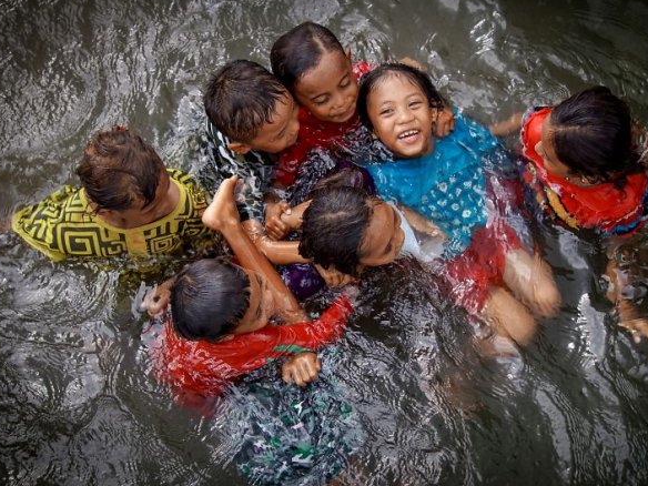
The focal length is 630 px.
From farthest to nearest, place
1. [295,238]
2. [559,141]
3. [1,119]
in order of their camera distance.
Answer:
[1,119] > [295,238] > [559,141]

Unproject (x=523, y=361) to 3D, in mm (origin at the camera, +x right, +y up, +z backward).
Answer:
(964, -572, -3024)

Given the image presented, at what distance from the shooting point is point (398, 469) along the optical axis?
2829 millimetres

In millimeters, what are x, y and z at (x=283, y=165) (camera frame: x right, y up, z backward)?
(-213, 406, -3308)

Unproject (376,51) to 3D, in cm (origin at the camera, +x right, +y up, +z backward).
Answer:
(34, 123, -402)

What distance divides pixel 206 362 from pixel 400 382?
3.15 ft

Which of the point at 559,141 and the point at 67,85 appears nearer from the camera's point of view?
the point at 559,141

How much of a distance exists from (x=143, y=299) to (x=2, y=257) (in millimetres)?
868

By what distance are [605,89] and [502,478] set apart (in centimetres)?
180

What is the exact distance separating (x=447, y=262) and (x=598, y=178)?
2.70 feet

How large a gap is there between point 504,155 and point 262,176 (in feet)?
4.22

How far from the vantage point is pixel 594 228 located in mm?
3132

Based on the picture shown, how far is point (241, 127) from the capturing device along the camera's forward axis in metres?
2.87

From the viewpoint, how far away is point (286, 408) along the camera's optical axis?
2.78 metres

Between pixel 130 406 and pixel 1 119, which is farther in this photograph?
pixel 1 119

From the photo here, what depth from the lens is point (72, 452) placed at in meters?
2.99

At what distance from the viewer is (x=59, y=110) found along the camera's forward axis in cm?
400

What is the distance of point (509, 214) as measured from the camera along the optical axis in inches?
128

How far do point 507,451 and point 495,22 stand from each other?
2585 mm

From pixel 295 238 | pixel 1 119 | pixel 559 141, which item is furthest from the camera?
pixel 1 119

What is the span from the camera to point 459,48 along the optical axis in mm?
3955

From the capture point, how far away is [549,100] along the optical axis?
3.67 m

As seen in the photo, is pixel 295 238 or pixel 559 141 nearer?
pixel 559 141
